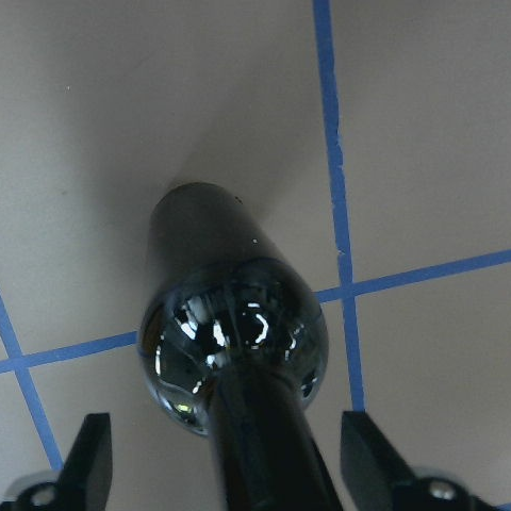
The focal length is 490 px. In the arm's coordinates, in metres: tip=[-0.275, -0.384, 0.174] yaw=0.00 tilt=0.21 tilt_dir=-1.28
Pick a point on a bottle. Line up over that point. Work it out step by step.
Bottle: at (231, 342)
Where the gripper would land: (188, 258)
Gap right in the image ≈ 0.004 m
Gap up in the image ≈ 0.027 m, ignoring height (the point only appears below the landing spot because of the viewpoint)
Image right, in the arm's axes = (cos(yaw), sin(yaw)) = (cos(0.00), sin(0.00)) = (1.000, 0.000)
Image up, in the arm's axes = (-sin(yaw), cos(yaw)) = (0.000, 1.000)
Move = gap right * image right + gap up * image up = 0.004 * (1.000, 0.000) + 0.027 * (0.000, 1.000) = (0.004, 0.027) m
New position = tip + move = (-0.275, -0.384) + (0.004, 0.027) = (-0.271, -0.357) m
Distance to move = sqrt(0.004^2 + 0.027^2) = 0.027 m
Lined up before the move (within 0.02 m)? 0.027 >= 0.02, so no
